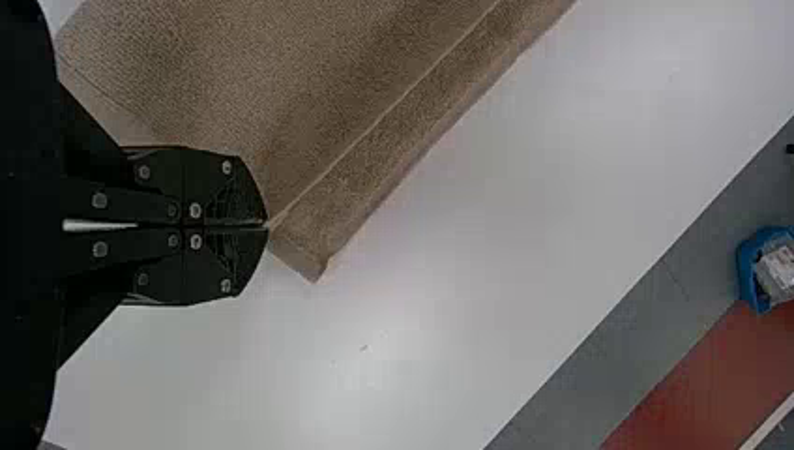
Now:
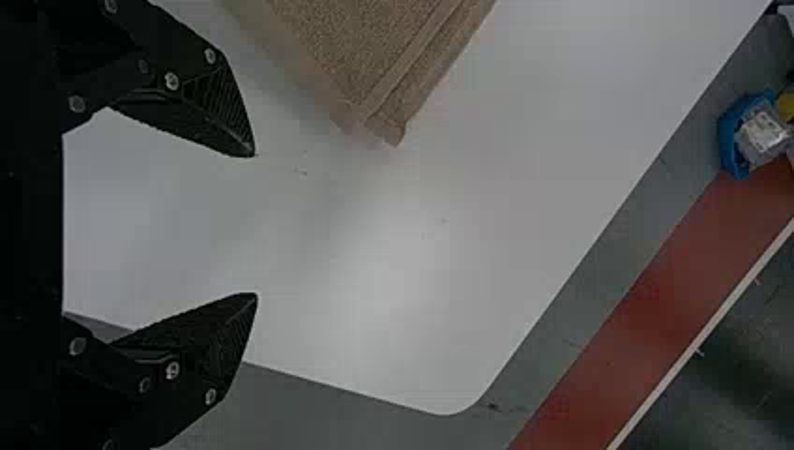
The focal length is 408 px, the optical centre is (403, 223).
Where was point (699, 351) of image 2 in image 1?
out of view
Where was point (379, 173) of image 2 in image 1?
[297, 301]
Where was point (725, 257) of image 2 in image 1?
[744, 393]
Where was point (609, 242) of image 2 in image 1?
[612, 357]
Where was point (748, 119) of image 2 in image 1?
[768, 251]
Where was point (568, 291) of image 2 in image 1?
[563, 403]
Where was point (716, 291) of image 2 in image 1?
[733, 430]
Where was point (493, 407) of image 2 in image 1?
out of view
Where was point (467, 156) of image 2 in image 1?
[397, 293]
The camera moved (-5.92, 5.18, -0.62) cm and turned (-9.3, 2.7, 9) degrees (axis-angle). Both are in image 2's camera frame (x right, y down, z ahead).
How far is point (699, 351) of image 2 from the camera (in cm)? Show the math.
Match in image 1: out of view, so can't triangulate
Estimated depth ≈ 236.1 cm
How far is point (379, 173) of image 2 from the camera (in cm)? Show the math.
Match in image 1: (297, 301)
Lens distortion: small
Without the rotation = (297, 301) rotated by (9.3, -2.7, -9) degrees = (287, 252)
Parallax in x = 287 - 379 = -92 px
Pixels from centre = 287 - 403 = -116 px
Depth = (focal length · move right - pixels from centre · move ahead) / parallax = (408 · (-5.92) - (-116) · (-0.62)) / (-92) = (-2415.36 - 71.92) / (-92) = -2487.28 / (-92) = 27.0 cm
